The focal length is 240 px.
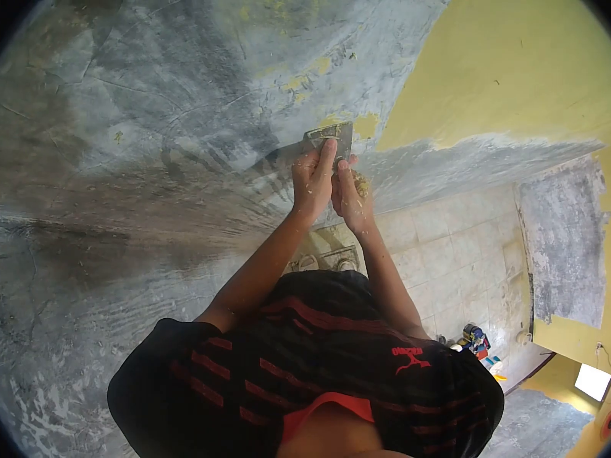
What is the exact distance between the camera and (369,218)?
1.307 feet

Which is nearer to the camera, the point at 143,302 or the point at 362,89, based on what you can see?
the point at 362,89

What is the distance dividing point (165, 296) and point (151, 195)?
1.268 feet

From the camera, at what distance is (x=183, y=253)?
804 mm

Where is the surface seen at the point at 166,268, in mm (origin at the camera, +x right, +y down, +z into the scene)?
(-462, 127, 678)

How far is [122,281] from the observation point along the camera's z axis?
45.3 centimetres

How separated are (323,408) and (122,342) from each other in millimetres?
524

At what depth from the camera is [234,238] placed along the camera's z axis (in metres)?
1.332

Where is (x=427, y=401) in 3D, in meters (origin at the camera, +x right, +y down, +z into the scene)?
(0.110, 0.155, 0.148)

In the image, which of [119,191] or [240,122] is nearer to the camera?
[240,122]

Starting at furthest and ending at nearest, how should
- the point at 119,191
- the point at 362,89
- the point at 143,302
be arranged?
the point at 143,302
the point at 119,191
the point at 362,89

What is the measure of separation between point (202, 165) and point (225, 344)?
0.284 meters

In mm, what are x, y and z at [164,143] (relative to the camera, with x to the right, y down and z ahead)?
(-182, -112, 250)

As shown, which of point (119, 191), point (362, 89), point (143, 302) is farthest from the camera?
point (143, 302)

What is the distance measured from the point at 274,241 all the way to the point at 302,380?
0.803 feet

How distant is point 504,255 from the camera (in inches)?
83.40

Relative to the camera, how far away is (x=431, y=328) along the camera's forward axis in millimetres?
2155

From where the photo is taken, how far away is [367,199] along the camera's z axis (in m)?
0.386

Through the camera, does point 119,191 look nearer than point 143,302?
Yes

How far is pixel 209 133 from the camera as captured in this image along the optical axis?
10.60 inches

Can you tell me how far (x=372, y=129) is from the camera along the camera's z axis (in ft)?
1.227

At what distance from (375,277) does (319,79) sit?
333 millimetres

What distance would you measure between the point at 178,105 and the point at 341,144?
0.252 meters
